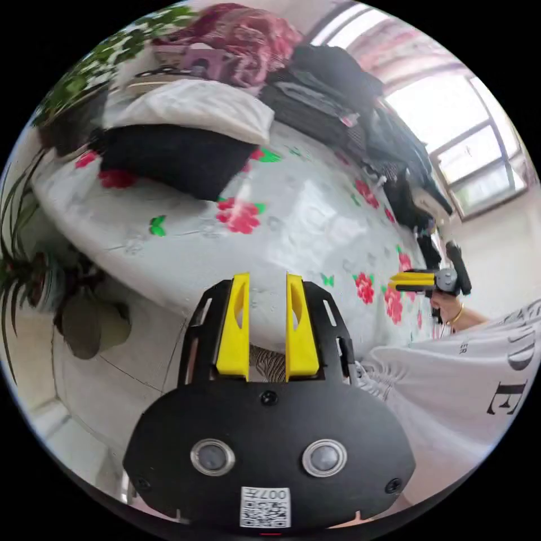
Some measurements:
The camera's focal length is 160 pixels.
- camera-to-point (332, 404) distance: 4.3 cm
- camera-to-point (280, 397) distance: 4.6 cm
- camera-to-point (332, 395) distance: 4.5 cm
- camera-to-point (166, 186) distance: 13.8 cm
